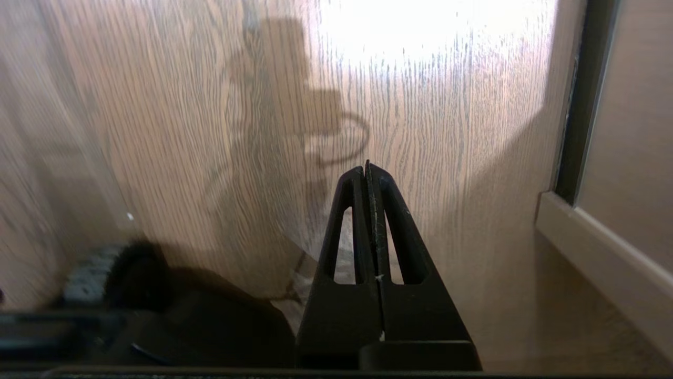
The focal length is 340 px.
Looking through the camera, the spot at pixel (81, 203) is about twenty inches away.
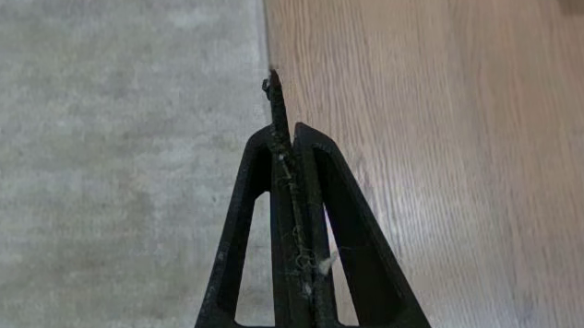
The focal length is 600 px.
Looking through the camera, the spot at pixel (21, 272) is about twenty-seven inches away.
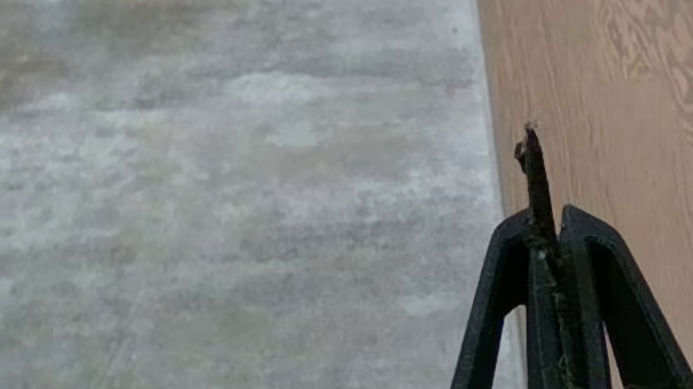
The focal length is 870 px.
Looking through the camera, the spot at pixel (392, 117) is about forty-nine inches away.
